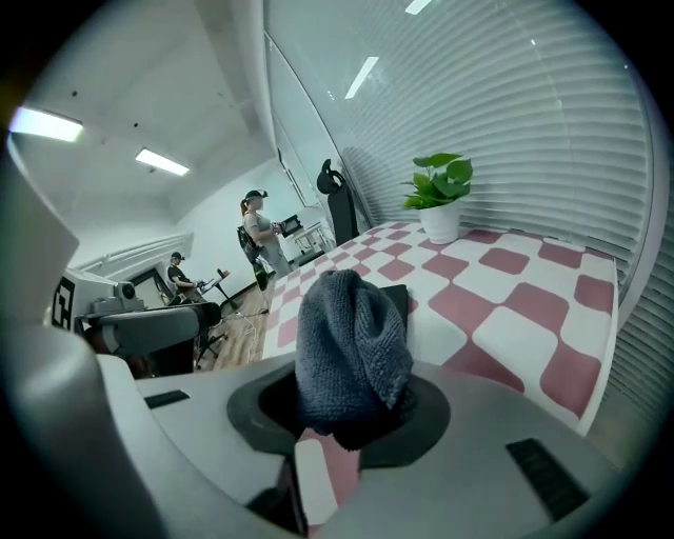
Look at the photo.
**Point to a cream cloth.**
Not visible.

**Find any cloth. Give the pixel, then the depth in m.**
(351, 335), 0.071 m

